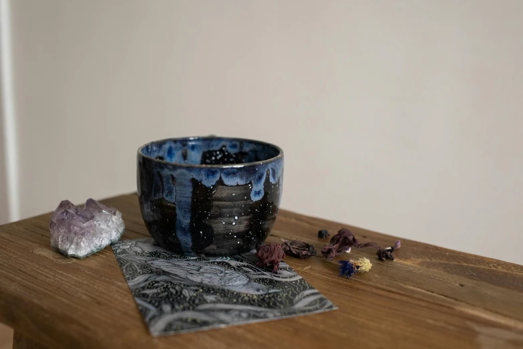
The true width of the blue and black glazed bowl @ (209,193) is 0.098 m.
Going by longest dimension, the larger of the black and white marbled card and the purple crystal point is the black and white marbled card.
